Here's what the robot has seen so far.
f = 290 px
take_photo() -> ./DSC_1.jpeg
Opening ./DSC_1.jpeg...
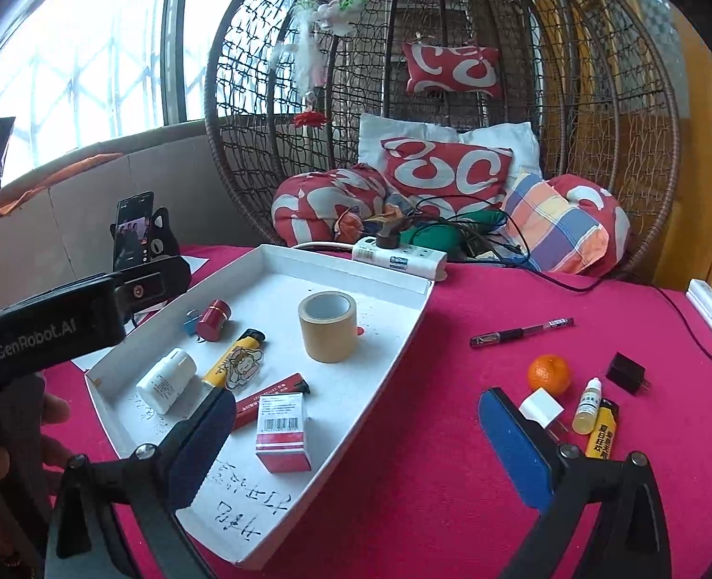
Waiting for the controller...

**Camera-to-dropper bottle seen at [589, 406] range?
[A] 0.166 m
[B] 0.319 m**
A

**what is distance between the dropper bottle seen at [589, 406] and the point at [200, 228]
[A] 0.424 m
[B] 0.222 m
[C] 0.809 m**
C

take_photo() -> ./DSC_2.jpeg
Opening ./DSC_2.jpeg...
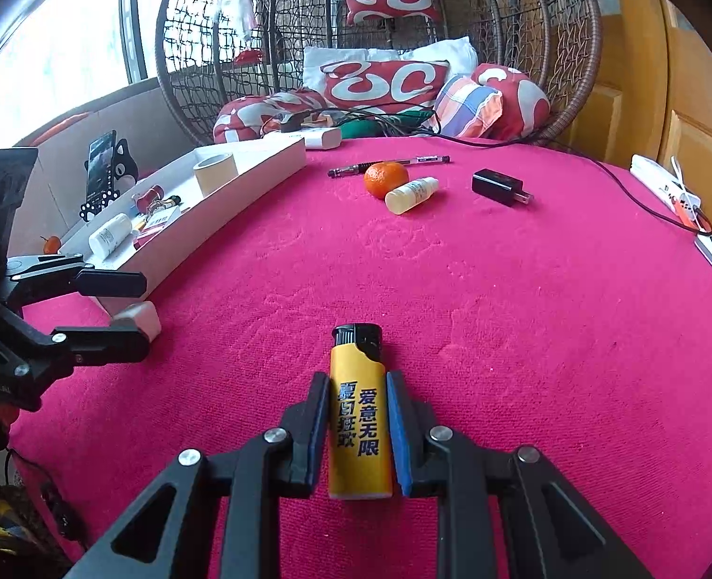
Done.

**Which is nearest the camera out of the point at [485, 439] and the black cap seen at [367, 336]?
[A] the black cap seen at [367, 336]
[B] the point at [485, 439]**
B

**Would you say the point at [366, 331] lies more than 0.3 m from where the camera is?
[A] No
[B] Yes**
A

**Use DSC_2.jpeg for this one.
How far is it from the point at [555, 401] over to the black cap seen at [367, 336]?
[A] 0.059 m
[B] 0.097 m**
B

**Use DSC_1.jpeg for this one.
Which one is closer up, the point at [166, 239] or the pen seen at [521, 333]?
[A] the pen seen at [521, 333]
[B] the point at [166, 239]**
A

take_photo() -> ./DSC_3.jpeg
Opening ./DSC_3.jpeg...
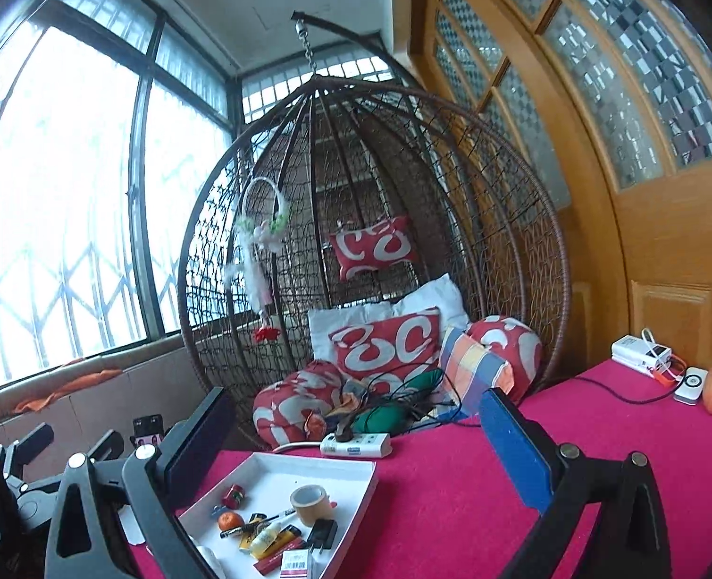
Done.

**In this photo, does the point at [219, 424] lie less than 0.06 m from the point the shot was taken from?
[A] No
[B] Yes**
A

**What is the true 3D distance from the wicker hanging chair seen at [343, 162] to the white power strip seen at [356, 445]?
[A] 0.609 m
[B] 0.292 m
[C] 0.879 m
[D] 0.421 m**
C

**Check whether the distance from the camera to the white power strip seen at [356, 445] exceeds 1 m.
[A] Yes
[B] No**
B

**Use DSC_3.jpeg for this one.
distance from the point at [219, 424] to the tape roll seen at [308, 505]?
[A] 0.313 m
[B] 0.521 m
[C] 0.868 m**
A

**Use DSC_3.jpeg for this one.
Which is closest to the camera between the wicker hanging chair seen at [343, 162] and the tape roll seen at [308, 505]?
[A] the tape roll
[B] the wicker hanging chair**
A

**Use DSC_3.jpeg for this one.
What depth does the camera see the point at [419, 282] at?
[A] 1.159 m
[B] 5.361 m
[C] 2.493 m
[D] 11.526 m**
A

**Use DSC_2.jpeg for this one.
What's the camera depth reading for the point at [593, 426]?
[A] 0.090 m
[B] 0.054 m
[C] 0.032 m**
A

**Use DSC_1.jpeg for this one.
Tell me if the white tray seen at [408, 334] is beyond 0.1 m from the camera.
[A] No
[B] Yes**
B

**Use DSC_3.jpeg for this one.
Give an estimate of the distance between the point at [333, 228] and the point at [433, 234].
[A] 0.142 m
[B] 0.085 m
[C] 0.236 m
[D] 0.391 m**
D

